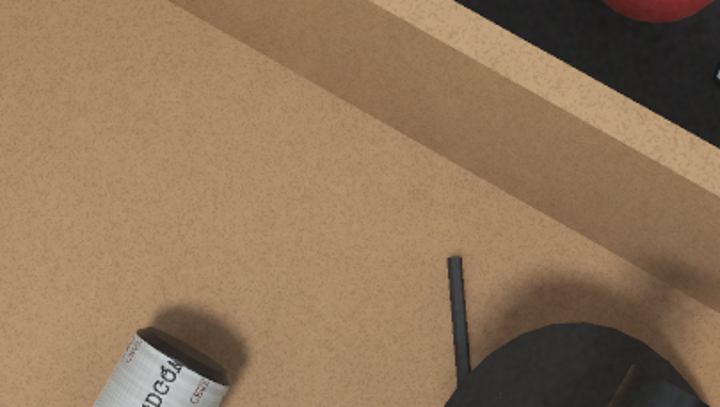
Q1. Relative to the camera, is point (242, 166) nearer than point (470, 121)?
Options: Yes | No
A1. No

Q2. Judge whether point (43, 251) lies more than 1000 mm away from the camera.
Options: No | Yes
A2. No

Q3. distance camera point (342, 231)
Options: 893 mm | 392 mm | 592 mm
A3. 592 mm

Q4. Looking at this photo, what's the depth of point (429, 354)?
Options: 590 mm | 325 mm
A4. 590 mm

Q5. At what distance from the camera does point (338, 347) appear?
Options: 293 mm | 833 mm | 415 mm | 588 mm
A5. 588 mm

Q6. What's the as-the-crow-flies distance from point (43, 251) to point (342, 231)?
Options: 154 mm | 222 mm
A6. 154 mm

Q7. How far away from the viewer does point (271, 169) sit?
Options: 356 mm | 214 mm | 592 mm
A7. 592 mm

